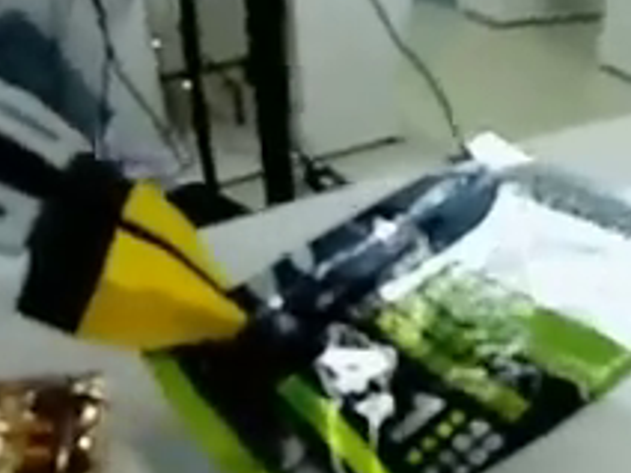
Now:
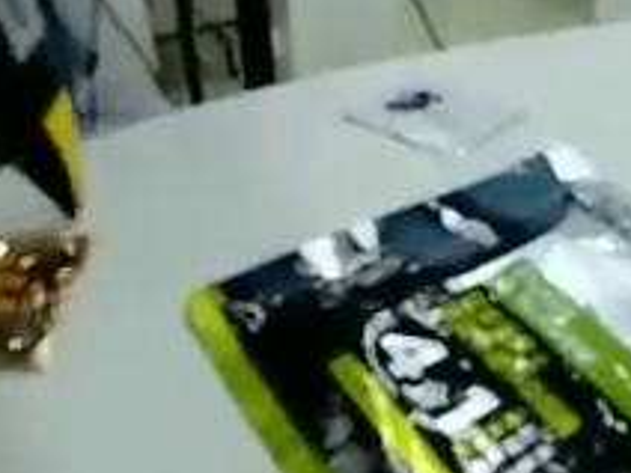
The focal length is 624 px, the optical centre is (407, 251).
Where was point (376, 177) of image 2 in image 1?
hidden
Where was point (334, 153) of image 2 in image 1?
hidden
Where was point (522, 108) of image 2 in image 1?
hidden
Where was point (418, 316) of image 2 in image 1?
moved
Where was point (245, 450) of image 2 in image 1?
out of view
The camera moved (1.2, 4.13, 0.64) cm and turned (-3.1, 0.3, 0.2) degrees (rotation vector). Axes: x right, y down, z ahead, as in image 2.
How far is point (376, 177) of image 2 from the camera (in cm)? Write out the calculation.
In image 1: hidden, so can't triangulate
Estimated depth ≈ 24.6 cm
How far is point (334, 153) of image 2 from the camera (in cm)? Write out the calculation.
In image 1: hidden, so can't triangulate
Estimated depth ≈ 25.9 cm
